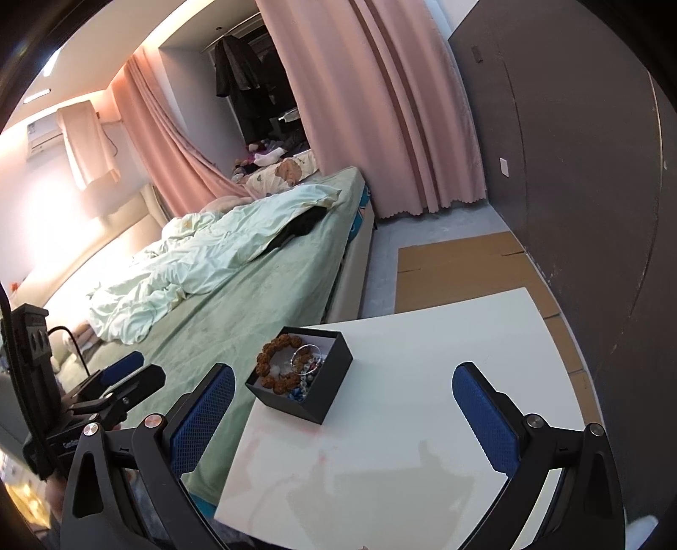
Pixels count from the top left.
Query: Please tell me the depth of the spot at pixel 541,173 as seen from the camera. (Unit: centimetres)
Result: About 67.3cm.
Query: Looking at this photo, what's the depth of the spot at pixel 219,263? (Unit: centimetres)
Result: About 82.9cm.
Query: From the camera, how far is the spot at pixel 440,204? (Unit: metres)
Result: About 1.575m.
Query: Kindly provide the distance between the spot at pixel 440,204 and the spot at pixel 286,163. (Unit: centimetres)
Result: About 112.5cm.
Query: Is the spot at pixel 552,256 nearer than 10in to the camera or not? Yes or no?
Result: No.
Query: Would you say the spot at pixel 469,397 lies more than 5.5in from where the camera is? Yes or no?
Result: No.
